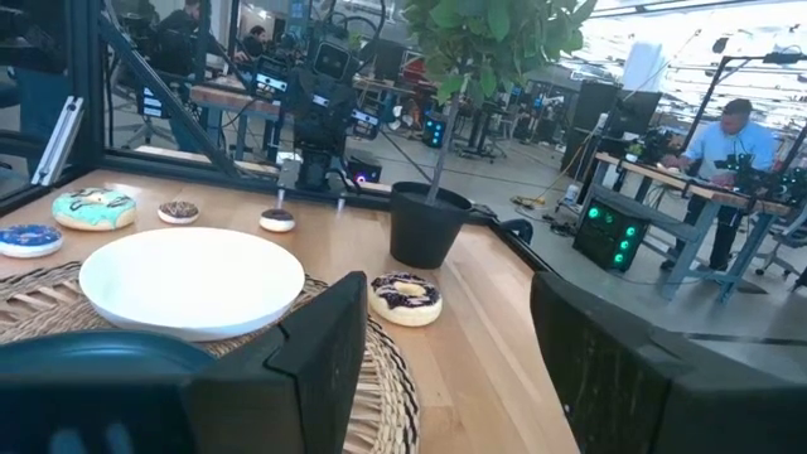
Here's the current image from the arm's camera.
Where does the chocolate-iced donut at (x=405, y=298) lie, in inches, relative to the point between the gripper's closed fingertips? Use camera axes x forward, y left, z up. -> (13.3, 0.3, -2.3)
